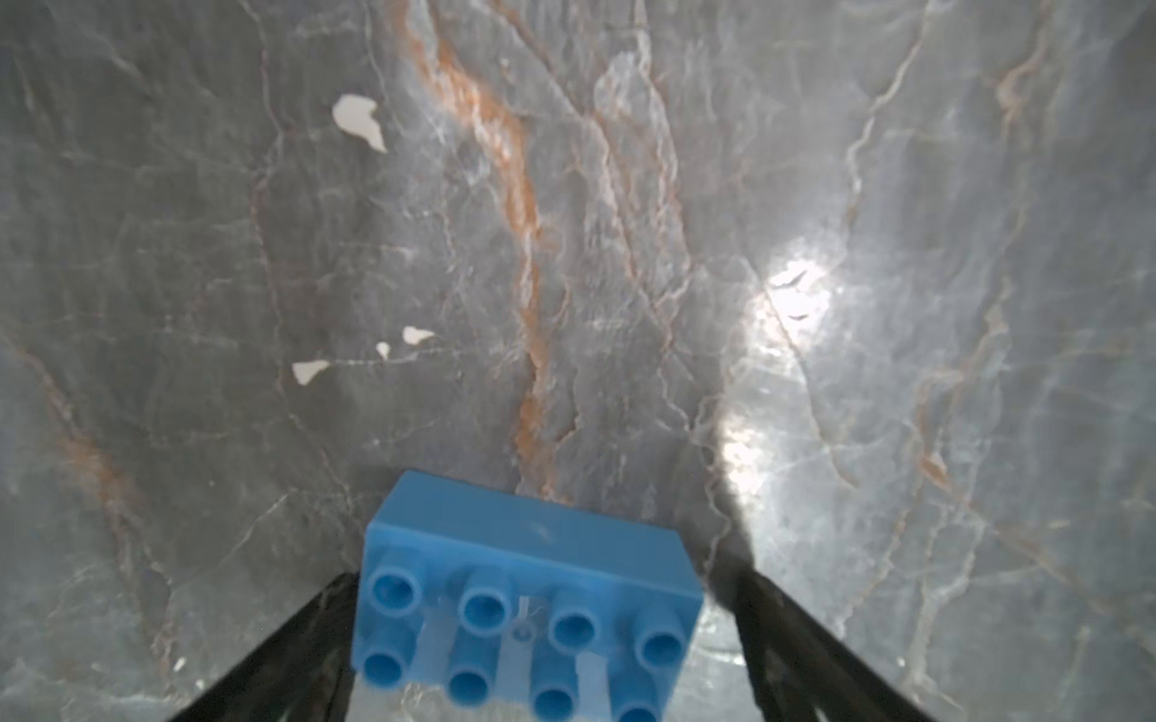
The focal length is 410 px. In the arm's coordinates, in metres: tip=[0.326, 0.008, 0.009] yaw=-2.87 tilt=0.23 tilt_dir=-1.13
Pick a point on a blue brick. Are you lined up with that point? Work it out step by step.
Blue brick: pixel (531, 603)
Where the gripper would land: (559, 592)
Offset right in the picture ≈ -0.004 m
Offset up in the picture ≈ 0.014 m, ignoring height (the point only appears below the landing spot because of the viewpoint)
Picture right, in the arm's axes = (cos(yaw), sin(yaw)) = (cos(-2.87), sin(-2.87)) = (-0.963, -0.268)
Picture up, in the arm's axes = (-sin(yaw), cos(yaw)) = (0.268, -0.963)
Move = offset right · picture right + offset up · picture up = -0.004 · (-0.963, -0.268) + 0.014 · (0.268, -0.963) = (0.008, -0.012) m
New position = tip + move = (0.326, 0.008) + (0.008, -0.012) = (0.334, -0.004) m
Length of the move = √(0.008² + (-0.012)²) = 0.014 m
Lined up (within 0.02 m)? 0.014 < 0.02, so yes
